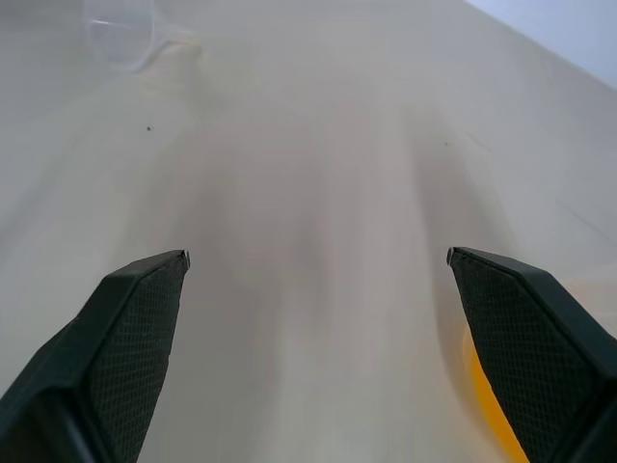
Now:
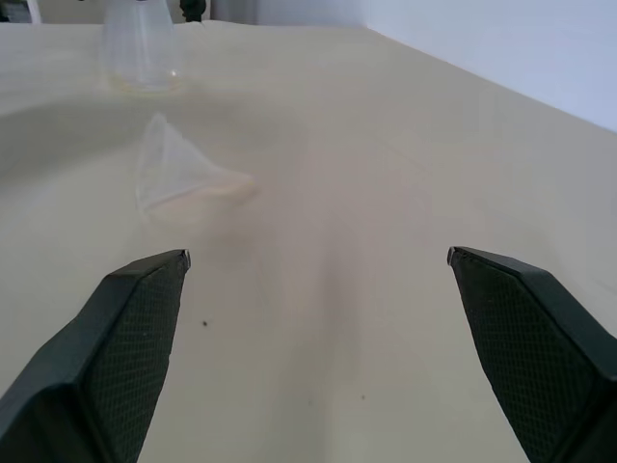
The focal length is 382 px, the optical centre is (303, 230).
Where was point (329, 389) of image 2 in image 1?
[237, 195]
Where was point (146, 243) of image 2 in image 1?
[76, 89]
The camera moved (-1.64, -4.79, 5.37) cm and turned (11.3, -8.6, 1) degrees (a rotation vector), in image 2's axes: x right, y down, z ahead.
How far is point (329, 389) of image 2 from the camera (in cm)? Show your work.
In image 1: (237, 195)
Lens distortion: small
Corrected for the turn = (237, 195) rotated by (-11.3, 8.6, -1) degrees = (295, 271)
Shift in y = 271 - 389 = -118 px
Pixels from centre = 271 - 230 = 41 px
Depth = (focal length × move down - pixels from centre × move ahead) / shift = (382 × (-4.79) - 41 × 5.37) / (-118) = (-1829.78 - 220.17) / (-118) = -2049.95 / (-118) = 17.4 cm
